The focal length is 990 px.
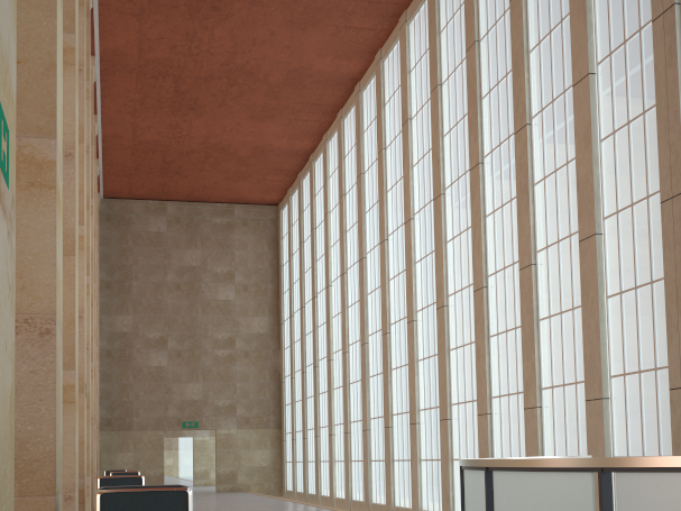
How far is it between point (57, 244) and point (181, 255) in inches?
1902

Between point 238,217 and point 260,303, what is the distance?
538 cm

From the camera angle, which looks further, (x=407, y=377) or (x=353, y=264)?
(x=353, y=264)

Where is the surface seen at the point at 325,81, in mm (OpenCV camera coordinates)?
(-579, -7093, 42216)

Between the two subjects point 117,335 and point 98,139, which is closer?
point 98,139

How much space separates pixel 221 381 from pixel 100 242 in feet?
35.2

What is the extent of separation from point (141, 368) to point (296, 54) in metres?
25.4

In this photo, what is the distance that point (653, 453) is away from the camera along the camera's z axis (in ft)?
61.2

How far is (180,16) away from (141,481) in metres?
19.1

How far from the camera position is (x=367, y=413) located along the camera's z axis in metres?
39.4

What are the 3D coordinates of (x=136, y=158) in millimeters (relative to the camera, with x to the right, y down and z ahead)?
(-10422, -4846, 52155)

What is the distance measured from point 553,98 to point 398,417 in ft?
50.2

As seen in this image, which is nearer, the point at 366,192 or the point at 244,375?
the point at 366,192

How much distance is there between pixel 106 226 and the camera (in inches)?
2332

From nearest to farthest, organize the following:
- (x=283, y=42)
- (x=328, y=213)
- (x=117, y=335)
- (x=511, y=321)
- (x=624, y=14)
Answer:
(x=624, y=14) → (x=511, y=321) → (x=283, y=42) → (x=328, y=213) → (x=117, y=335)

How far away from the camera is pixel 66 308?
18.0 meters

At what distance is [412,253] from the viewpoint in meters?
34.1

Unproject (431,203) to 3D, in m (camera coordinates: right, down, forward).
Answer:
(2.96, -1.65, 32.67)

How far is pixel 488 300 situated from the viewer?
2732 cm

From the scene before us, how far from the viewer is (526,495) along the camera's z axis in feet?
30.2

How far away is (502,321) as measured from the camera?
26.4 meters

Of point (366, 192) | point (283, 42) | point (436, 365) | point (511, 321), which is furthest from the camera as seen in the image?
point (366, 192)

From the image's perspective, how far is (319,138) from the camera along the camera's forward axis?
49.4 meters
